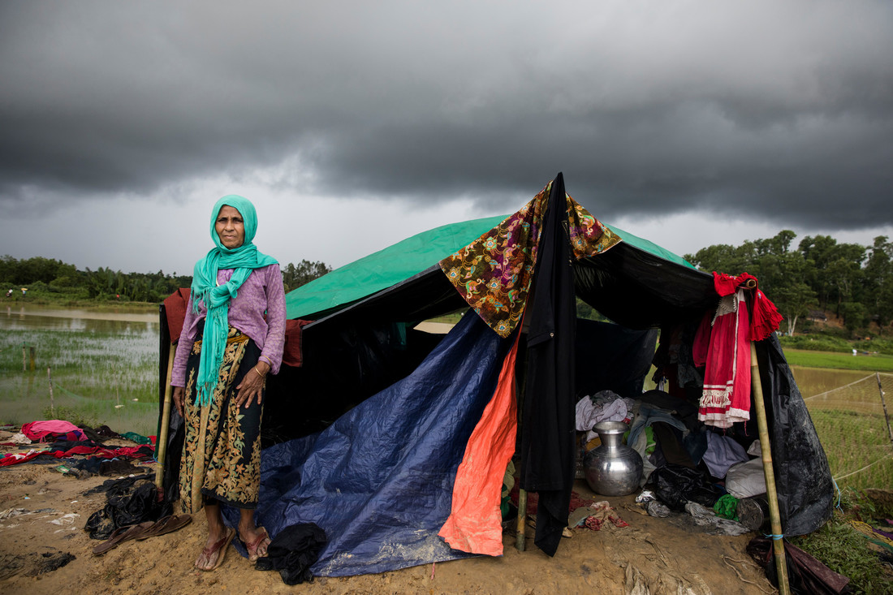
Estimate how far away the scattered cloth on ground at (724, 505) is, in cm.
319.7
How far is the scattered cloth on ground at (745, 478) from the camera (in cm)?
329.7
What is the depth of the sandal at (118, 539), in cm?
272.3
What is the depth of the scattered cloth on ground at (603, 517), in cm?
310.9
